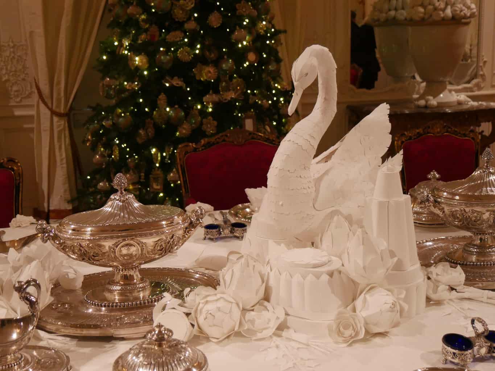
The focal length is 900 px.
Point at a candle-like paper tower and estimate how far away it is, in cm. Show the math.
Pixel: (397, 233)
Edges: (382, 165), (415, 315)
Span in pixels = sqrt((415 - 382)^2 + (315 - 165)^2) = 154 px
Actual span ≈ 36.1 cm
Depth = focal length * actual span / span in pixels = 900 * 36.1 / 154 = 211.0 cm
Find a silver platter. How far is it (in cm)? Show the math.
Pixel: (112, 318)
Edges: (37, 324), (214, 278)
Span in pixels = sqrt((214 - 37)^2 + (324 - 278)^2) = 183 px
Actual span ≈ 43.2 cm
Depth = focal length * actual span / span in pixels = 900 * 43.2 / 183 = 212.5 cm
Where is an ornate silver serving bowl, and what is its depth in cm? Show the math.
Pixel: (123, 243)
Edges: (43, 241), (201, 222)
Span in pixels = sqrt((201 - 43)^2 + (241 - 222)^2) = 159 px
Actual span ≈ 38.7 cm
Depth = focal length * actual span / span in pixels = 900 * 38.7 / 159 = 219.1 cm
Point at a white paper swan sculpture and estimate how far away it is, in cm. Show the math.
Pixel: (323, 173)
Edges: (289, 242), (330, 54)
Span in pixels = sqrt((330 - 289)^2 + (242 - 54)^2) = 192 px
Actual span ≈ 50.2 cm
Depth = focal length * actual span / span in pixels = 900 * 50.2 / 192 = 235.3 cm
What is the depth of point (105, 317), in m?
2.093
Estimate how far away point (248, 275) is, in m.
2.032
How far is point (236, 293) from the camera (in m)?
2.021
